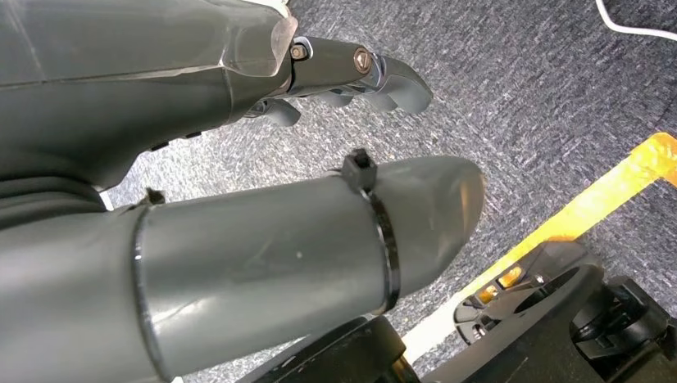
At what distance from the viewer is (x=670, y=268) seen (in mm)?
451

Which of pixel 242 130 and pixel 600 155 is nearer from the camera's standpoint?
pixel 600 155

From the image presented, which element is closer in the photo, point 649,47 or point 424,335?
point 649,47

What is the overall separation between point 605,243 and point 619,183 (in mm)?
85

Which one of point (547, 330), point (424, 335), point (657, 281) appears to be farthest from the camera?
point (424, 335)

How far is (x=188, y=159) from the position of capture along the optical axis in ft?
3.32

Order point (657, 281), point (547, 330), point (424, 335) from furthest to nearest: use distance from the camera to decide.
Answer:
1. point (424, 335)
2. point (657, 281)
3. point (547, 330)

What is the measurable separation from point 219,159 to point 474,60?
26.16 inches

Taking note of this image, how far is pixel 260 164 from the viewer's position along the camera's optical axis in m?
0.86

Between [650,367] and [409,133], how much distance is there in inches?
20.94

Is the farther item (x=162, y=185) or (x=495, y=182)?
(x=162, y=185)

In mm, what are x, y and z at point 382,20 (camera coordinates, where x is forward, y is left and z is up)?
(685, -86, 336)

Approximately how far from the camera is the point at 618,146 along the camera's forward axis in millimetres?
480

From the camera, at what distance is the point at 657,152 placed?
0.46 m

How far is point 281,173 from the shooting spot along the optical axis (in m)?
0.82

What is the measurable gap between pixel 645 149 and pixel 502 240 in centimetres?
22.1

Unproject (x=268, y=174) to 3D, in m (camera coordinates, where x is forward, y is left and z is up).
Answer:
(0.839, 0.166, 0.040)

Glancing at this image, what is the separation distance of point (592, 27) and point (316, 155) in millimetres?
515

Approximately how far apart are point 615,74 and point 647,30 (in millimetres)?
63

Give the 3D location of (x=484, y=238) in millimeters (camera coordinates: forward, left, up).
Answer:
(574, -238, -77)

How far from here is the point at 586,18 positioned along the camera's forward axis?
1.655 feet

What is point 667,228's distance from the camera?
0.45 m

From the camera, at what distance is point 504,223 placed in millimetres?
558
